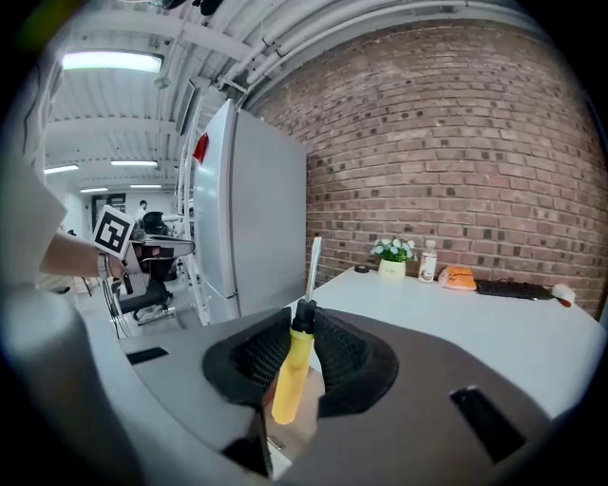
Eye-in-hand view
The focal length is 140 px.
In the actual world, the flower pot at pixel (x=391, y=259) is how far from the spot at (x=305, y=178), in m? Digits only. 0.68
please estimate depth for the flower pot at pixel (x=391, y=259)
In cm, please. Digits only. 57
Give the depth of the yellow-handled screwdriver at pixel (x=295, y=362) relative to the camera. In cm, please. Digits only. 10
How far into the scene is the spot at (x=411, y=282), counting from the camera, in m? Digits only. 0.51
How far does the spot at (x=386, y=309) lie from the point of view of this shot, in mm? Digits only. 363
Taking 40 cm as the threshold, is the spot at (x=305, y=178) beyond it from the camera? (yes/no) yes
